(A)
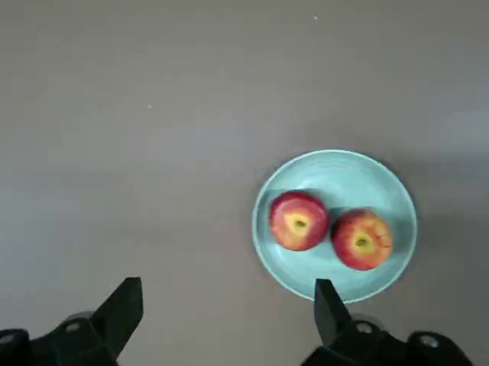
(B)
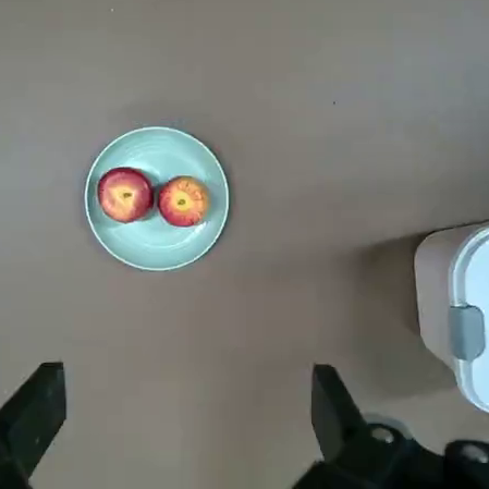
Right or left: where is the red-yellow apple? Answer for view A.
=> right
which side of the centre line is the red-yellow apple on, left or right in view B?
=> left
